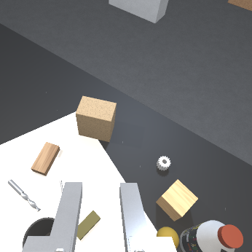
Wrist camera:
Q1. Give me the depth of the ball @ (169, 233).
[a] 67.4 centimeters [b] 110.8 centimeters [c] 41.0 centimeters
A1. c

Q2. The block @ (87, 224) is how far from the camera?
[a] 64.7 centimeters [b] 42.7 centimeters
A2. b

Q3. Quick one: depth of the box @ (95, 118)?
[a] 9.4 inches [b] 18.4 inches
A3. b

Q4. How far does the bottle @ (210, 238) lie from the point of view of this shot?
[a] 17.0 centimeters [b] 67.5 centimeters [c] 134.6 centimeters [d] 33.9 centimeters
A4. d

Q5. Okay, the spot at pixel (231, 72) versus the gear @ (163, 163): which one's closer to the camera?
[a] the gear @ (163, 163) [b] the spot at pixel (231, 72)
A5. a

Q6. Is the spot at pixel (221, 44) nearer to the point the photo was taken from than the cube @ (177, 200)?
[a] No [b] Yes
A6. a

